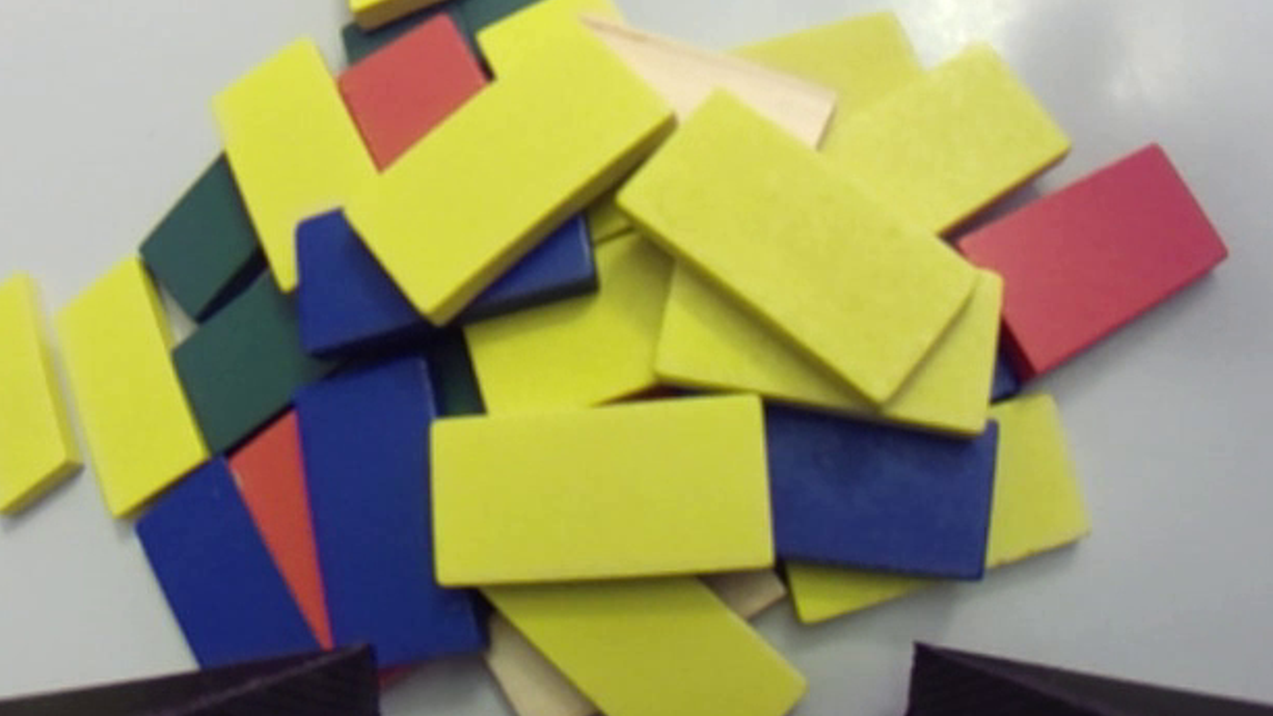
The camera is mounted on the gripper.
Measured across, the yellow brick at pixel 617,490 comes to 2.1 centimetres.
Physically, the yellow brick at pixel 617,490 is about 4.2 centimetres in length.
The camera is separated from the yellow brick at pixel 617,490 by 11.5 centimetres.
